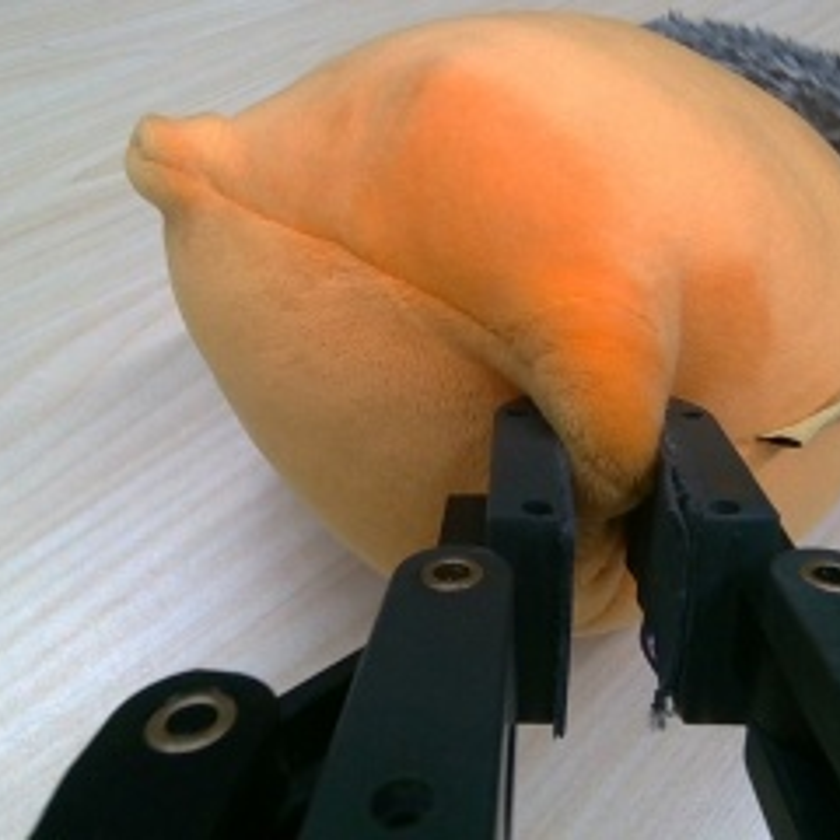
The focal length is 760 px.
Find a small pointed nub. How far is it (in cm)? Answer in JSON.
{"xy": [166, 148], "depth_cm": 11.3}
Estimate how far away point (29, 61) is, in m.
0.27
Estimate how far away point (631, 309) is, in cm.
9.5
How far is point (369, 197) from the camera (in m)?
0.10
